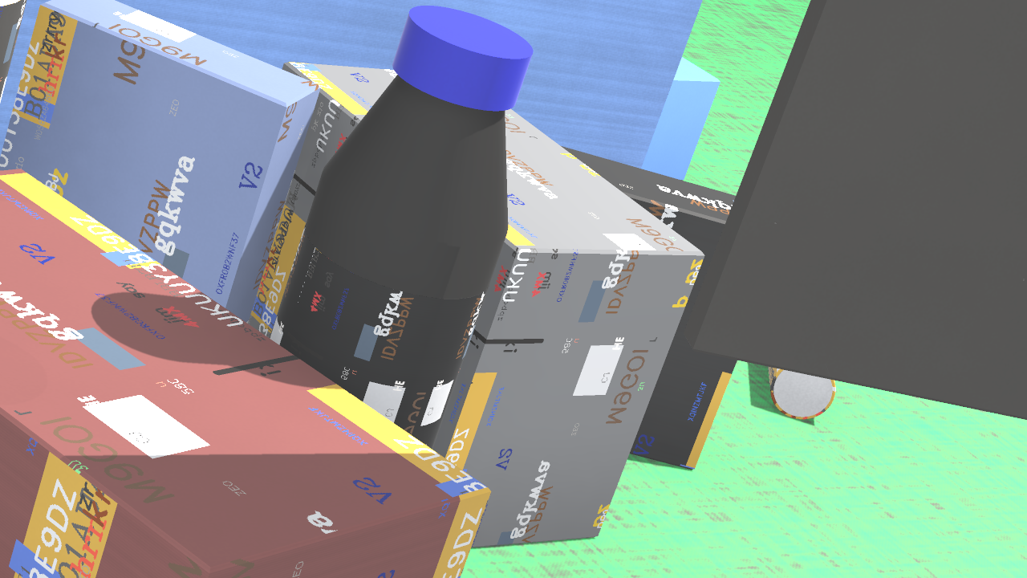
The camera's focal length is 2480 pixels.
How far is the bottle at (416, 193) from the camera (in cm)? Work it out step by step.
Actual span ≈ 9.3 cm
Edge pixels: (350, 392), (477, 16)
Apparent span = √((477 − 350)² + (392 − 16)²) = 397 px
Depth = focal length × actual span ÷ apparent span = 2480 × 9.3 ÷ 397 = 58.1 cm
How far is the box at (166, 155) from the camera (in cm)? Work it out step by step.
Actual span ≈ 7.7 cm
Edge pixels: (17, 93), (284, 204)
Apparent span = √((284 − 17)² + (204 − 93)²) = 289 px
Depth = focal length × actual span ÷ apparent span = 2480 × 7.7 ÷ 289 = 66.1 cm
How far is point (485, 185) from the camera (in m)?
0.57
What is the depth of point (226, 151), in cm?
65.0
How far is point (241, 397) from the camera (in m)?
0.55
